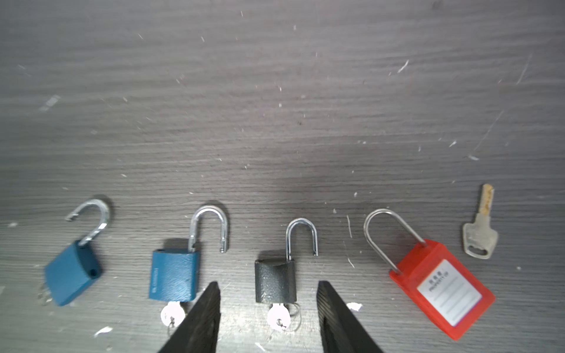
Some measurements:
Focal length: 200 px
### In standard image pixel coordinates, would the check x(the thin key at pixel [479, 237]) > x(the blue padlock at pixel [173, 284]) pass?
Yes

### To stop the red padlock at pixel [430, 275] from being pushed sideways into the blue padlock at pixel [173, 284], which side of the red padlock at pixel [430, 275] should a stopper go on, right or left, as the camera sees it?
Left

